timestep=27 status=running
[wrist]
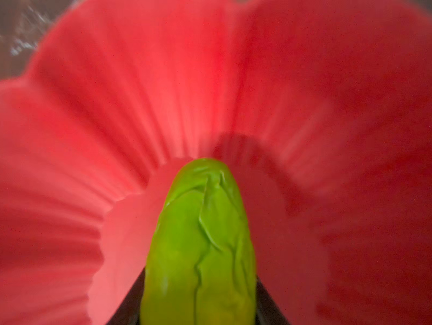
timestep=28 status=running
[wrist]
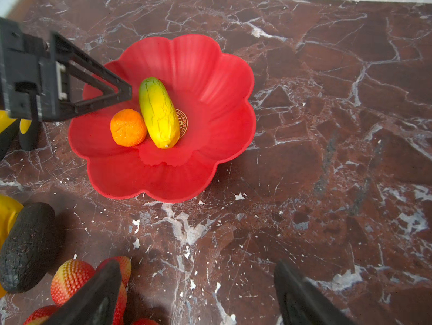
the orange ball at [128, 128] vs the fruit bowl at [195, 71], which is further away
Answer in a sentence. As for the orange ball at [128, 128] and the fruit bowl at [195, 71], the farther away is the fruit bowl.
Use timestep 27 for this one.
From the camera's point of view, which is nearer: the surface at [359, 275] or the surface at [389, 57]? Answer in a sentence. Weighing the surface at [359, 275] against the surface at [389, 57] for camera distance, the nearer is the surface at [389, 57].
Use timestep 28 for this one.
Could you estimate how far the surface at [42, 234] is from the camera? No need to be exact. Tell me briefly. The surface at [42, 234] is at a depth of 19 centimeters.
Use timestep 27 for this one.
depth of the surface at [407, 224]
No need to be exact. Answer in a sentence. Along the camera's viewing axis, the surface at [407, 224] is 9 centimeters out.
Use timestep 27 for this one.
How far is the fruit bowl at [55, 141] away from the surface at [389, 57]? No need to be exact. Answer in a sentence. Taking depth into account, the fruit bowl at [55, 141] and the surface at [389, 57] are 14 centimeters apart.
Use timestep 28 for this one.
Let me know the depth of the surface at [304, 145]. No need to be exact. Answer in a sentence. The surface at [304, 145] has a depth from the camera of 27 centimeters.
